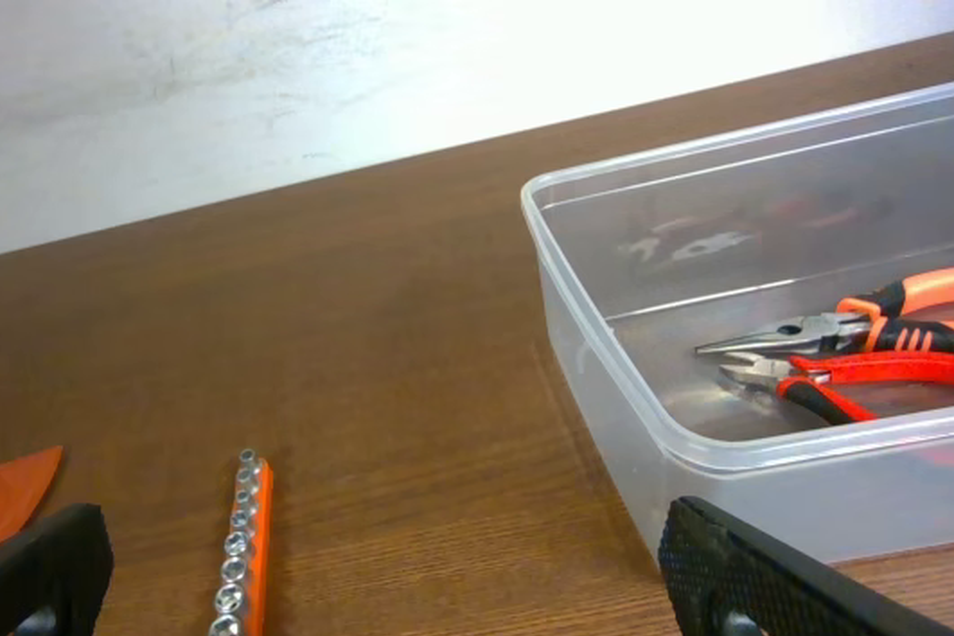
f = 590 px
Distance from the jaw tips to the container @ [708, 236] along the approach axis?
23.7 cm.
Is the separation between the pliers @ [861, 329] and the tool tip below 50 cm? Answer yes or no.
Yes.
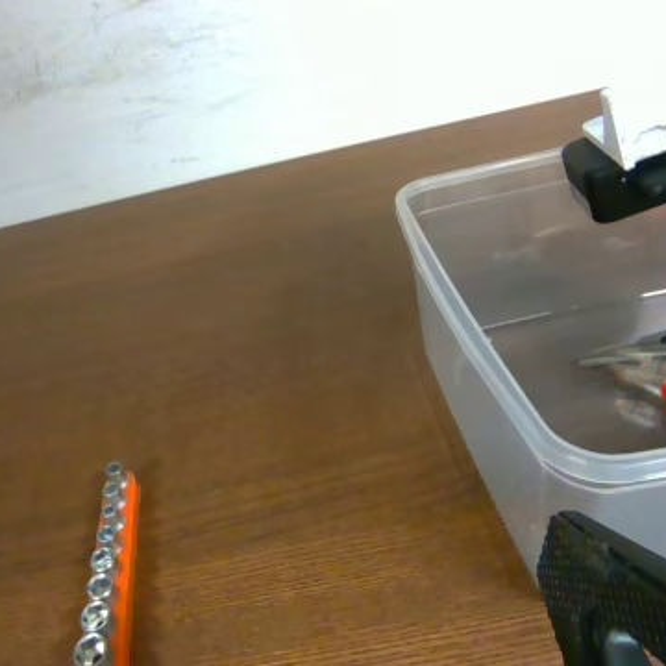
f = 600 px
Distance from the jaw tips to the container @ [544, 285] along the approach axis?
24.2 cm.
